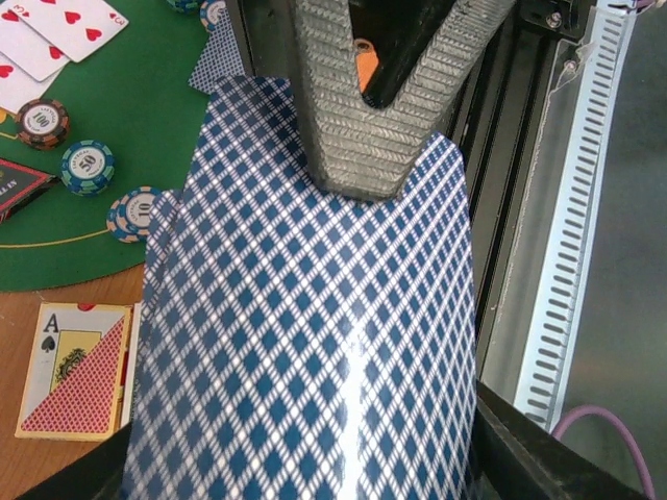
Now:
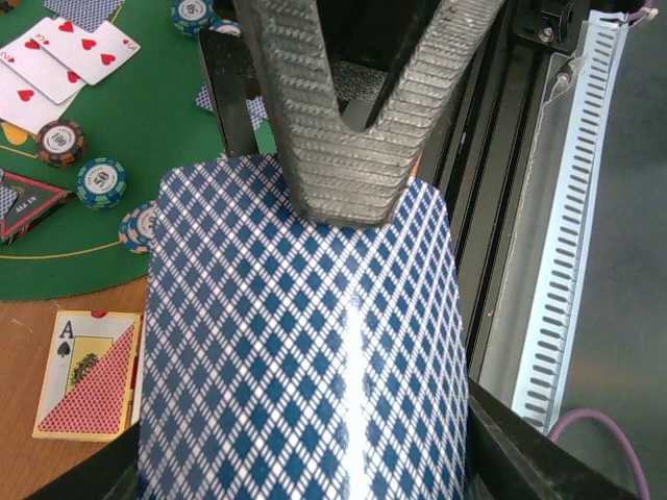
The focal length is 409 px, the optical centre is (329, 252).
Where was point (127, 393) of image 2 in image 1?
[117, 390]
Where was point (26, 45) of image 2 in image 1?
[4, 16]
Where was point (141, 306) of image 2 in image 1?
[131, 298]
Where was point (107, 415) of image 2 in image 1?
[96, 413]
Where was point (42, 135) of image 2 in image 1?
[22, 115]
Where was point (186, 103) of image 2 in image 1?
[178, 83]
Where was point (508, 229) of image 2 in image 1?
[512, 221]
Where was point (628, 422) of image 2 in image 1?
[631, 418]
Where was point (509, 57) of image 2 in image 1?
[514, 43]
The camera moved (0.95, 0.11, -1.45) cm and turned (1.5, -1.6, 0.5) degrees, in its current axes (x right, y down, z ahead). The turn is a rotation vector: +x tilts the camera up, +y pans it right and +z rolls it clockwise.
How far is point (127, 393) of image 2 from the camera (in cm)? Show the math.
In image 1: (117, 390)
Lens distortion: small
Corrected for the turn = (117, 390) rotated by (-1.5, 1.6, -0.5) degrees = (131, 402)
Parallax in y = 402 − 393 = 9 px, too small to triangulate
Depth by eye ≈ 30.0 cm
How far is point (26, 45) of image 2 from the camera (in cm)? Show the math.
In image 1: (4, 16)
Lens distortion: small
Corrected for the turn = (4, 16) rotated by (-1.5, 1.6, -0.5) degrees = (25, 38)
Parallax in y = 38 − 45 = -7 px, too small to triangulate
Depth by eye ≈ 38.8 cm
